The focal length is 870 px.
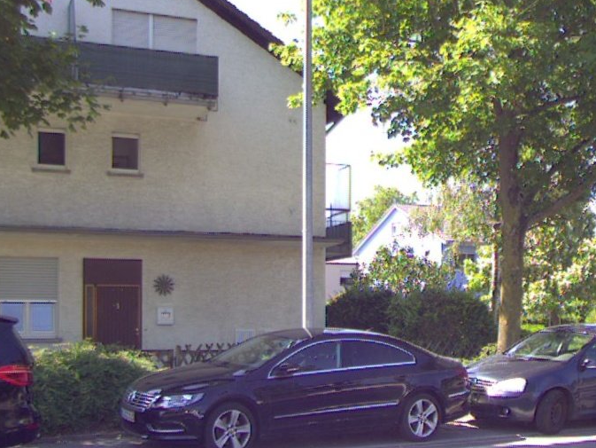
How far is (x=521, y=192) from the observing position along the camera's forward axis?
53.6 feet

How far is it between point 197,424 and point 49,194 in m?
10.9

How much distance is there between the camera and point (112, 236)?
19.7 meters

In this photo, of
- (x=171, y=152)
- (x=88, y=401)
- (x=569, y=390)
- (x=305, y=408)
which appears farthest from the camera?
(x=171, y=152)

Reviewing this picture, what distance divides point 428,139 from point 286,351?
9155 millimetres

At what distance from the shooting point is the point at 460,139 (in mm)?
18083

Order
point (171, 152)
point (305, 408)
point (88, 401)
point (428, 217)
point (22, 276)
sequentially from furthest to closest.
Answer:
point (428, 217), point (171, 152), point (22, 276), point (88, 401), point (305, 408)

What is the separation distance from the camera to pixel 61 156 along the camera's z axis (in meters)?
22.1

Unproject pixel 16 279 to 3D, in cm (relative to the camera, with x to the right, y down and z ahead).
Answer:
(-609, 116, 1906)

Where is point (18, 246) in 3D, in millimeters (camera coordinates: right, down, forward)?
(-6033, 482, 19022)

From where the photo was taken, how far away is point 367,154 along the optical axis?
18872mm

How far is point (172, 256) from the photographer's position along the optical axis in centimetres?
2018

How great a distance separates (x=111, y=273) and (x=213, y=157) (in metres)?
3.55

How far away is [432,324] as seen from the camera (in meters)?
19.3

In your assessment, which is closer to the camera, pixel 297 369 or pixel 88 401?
pixel 297 369

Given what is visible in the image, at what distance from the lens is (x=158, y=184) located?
20.2 metres

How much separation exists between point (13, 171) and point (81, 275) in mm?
2554

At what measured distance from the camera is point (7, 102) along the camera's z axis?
37.0 feet

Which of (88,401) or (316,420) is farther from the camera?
(88,401)

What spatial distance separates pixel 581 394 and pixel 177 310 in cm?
1037

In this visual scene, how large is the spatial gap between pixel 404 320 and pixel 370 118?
19.2 feet

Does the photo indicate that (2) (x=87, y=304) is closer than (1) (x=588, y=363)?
No

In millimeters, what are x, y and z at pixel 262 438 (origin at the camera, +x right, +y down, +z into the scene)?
(-442, 2546, 10616)
